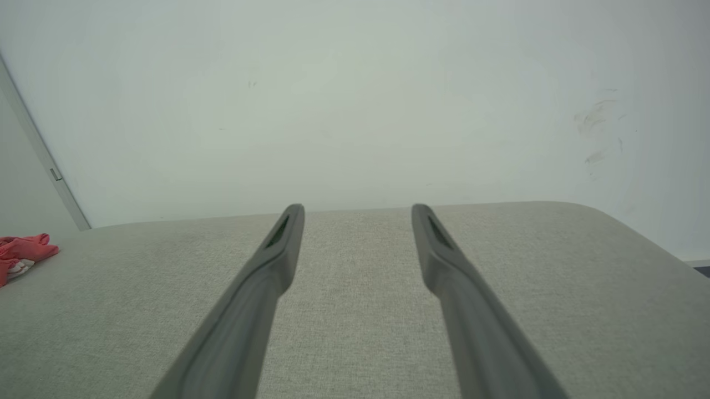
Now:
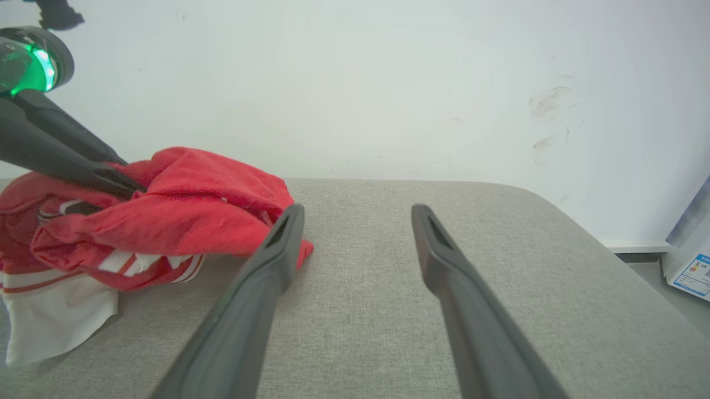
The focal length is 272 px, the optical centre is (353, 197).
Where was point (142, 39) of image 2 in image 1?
[222, 104]
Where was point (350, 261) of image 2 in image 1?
[416, 279]
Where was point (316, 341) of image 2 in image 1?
[396, 346]
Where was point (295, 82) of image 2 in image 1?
[348, 125]
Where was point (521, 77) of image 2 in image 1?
[562, 96]
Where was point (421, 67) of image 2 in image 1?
[461, 99]
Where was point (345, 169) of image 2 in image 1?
[396, 198]
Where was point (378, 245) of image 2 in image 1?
hidden
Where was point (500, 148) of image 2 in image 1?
[550, 166]
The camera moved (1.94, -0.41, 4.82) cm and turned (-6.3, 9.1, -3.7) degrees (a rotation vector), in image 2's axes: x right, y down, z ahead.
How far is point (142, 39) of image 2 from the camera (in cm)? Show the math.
Match in image 1: (222, 104)
Lens distortion: too large to triangulate
Depth ≈ 50.0 cm
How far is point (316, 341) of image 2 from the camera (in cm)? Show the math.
Match in image 1: (396, 346)
Lens distortion: small
With the camera's turn undone = (396, 346) rotated by (6.3, -9.1, 3.7) degrees = (343, 309)
Parallax in y = 309 - 341 = -32 px
Pixels from centre = 309 - 197 = 112 px
Depth = (focal length * move down - pixels from centre * move ahead) / parallax = (272 * (-0.41) - 112 * 4.82) / (-32) = (-111.52 - 539.84) / (-32) = -651.36 / (-32) = 20.4 cm
